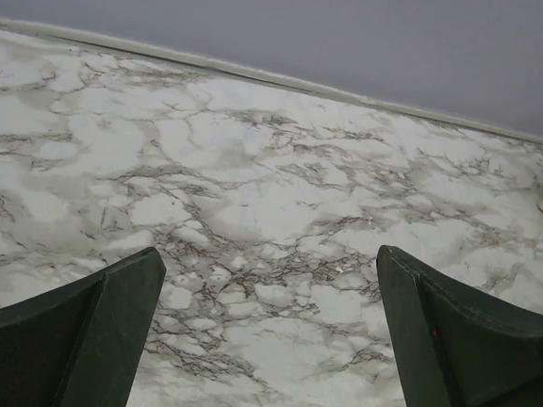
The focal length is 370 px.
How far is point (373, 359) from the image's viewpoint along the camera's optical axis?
35.1cm

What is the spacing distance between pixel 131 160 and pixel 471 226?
45.4 centimetres

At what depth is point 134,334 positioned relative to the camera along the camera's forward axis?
121 millimetres

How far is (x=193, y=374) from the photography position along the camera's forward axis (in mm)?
303

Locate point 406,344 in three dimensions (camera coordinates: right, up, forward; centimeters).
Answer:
(4.2, -4.4, 11.3)

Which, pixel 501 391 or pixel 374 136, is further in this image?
pixel 374 136

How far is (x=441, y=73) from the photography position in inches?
24.22

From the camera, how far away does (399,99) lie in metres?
0.657

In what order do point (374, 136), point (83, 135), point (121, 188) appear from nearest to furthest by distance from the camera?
point (121, 188) → point (83, 135) → point (374, 136)

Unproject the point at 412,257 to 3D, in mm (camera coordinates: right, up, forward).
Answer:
(49, -19, 126)

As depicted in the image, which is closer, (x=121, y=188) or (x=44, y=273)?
(x=44, y=273)

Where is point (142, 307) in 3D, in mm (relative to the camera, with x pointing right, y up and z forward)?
(-44, -36, 128)

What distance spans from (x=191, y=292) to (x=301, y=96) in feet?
1.183

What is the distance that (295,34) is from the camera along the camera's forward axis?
0.550 meters

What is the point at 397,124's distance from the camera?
607 mm

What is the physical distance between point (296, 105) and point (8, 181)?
14.70 inches

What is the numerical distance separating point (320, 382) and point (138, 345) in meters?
0.247

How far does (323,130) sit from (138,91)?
0.257 m

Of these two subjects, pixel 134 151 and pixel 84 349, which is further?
pixel 134 151

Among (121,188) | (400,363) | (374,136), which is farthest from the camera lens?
(374,136)

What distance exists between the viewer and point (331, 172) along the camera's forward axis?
491 mm

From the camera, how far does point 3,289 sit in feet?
0.995

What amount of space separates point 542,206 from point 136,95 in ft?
2.086
